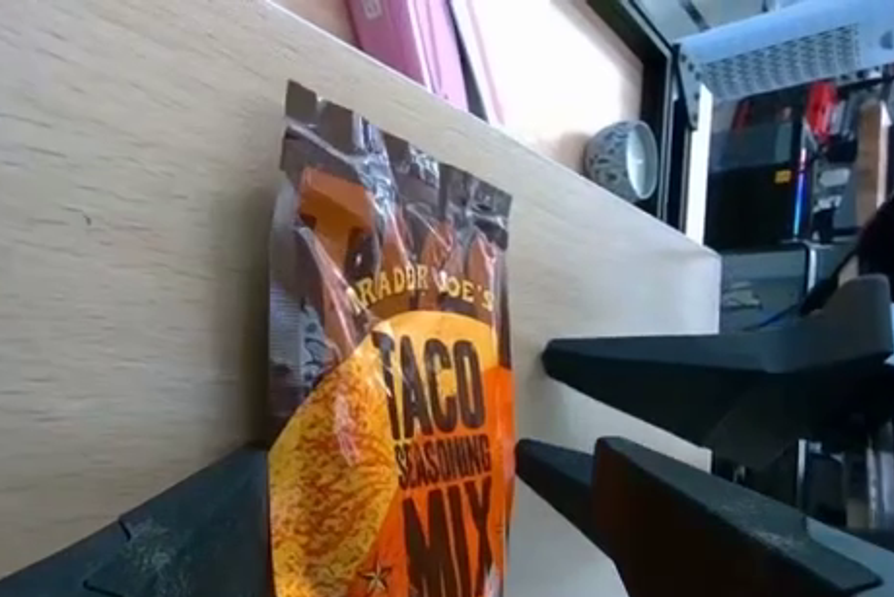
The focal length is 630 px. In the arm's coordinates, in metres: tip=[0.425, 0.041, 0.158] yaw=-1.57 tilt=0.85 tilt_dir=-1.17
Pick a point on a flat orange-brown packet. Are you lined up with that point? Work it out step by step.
Flat orange-brown packet: pixel (393, 448)
Going straight down, the gripper lands at: (394, 459)
Gap right in the image ≈ 0.001 m
Gap up in the image ≈ 0.002 m
Image right, in the arm's axes = (cos(yaw), sin(yaw)) = (cos(-1.57), sin(-1.57)) = (0.001, -1.000)
Image up, in the arm's axes = (-sin(yaw), cos(yaw)) = (1.000, 0.001)
Move = gap right · image right + gap up · image up = 0.001 · (0.001, -1.000) + 0.002 · (1.000, 0.001) = (0.002, -0.001) m
Target = tip + move = (0.425, 0.041) + (0.002, -0.001) = (0.427, 0.040) m
Length of the move = √(0.002² + (-0.001)²) = 0.002 m
Lined up (within 0.02 m)? 0.002 < 0.02, so yes
